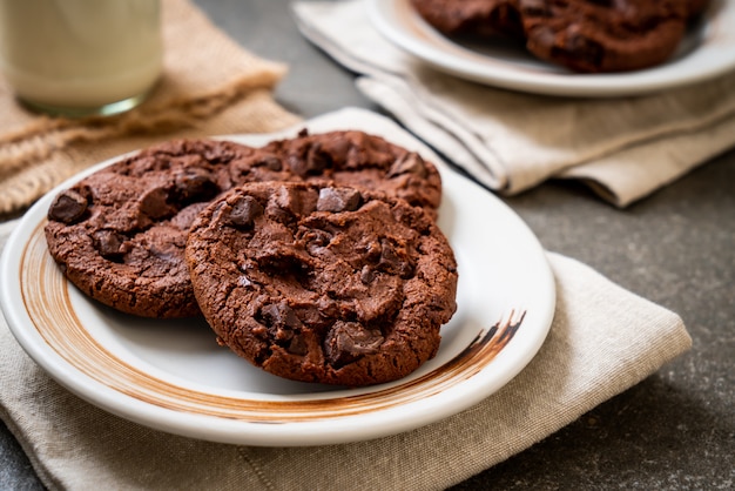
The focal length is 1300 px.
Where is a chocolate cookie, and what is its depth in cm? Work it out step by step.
Position in the image: (322, 281)
Edge pixels: (186, 250), (453, 309)
Span in the image = √((453 - 186)² + (309 - 250)²) = 273 px
Real span ≈ 8.3 cm
Distance from the camera = focal length × real span / span in the image = 1300 × 8.3 / 273 = 39.5 cm
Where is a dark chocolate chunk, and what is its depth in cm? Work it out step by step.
Position in the image: (350, 342)
Edge pixels: (324, 348), (382, 335)
Span in the image = √((382 - 324)² + (348 - 335)²) = 59 px
Real span ≈ 1.7 cm
Distance from the camera = focal length × real span / span in the image = 1300 × 1.7 / 59 = 37.5 cm
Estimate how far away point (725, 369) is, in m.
0.45
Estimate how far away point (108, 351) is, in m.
0.39
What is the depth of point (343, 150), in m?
0.47
